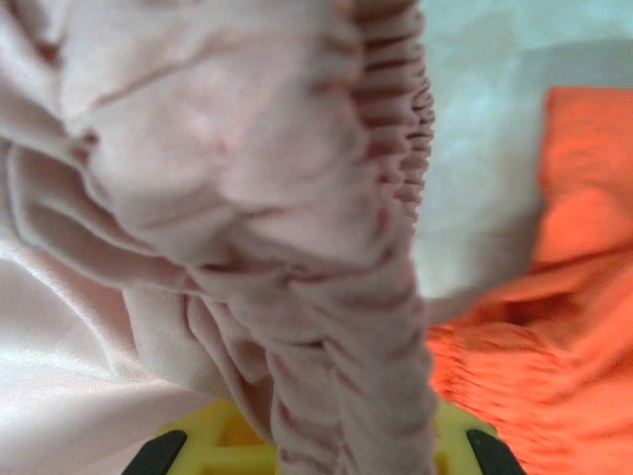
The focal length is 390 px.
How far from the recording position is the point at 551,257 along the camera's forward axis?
0.16 m

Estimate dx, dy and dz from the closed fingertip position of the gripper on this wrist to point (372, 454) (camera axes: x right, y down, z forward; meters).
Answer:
(0.008, -0.003, -0.035)

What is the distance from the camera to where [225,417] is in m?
0.07

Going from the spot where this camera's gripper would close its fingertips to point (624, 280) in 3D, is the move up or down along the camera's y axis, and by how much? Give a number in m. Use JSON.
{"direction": "up", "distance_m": 0.021}

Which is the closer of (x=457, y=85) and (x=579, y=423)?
(x=579, y=423)

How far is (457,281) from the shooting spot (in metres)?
0.21

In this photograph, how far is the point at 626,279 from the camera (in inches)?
5.44

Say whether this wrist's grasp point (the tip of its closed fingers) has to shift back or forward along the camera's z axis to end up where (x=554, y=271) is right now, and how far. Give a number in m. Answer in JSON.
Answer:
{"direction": "forward", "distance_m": 0.064}

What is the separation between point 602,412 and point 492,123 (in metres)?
0.14

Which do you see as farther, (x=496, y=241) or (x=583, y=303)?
(x=496, y=241)

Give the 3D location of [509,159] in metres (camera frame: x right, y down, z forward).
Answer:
(0.098, -0.042, 0.196)

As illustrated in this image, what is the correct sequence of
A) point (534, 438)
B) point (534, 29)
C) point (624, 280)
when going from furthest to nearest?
point (534, 29), point (534, 438), point (624, 280)

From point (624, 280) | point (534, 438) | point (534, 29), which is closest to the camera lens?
point (624, 280)

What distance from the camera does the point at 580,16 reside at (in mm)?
184

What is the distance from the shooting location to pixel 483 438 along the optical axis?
0.06 m

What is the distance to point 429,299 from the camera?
0.21 m

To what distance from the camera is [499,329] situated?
0.526ft

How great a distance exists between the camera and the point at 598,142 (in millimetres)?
156

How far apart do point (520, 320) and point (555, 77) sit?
0.12 metres

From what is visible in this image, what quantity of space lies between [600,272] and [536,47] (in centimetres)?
11.4

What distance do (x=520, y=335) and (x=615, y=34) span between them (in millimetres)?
152

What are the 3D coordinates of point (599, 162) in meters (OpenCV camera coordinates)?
(0.114, -0.032, 0.154)

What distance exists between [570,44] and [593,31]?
0.038 ft

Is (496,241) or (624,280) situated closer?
(624,280)

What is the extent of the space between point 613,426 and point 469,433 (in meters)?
0.13

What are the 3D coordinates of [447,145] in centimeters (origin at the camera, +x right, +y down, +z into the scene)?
(6.7, -4.9, 19.7)

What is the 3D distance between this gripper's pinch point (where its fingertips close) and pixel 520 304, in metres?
0.11
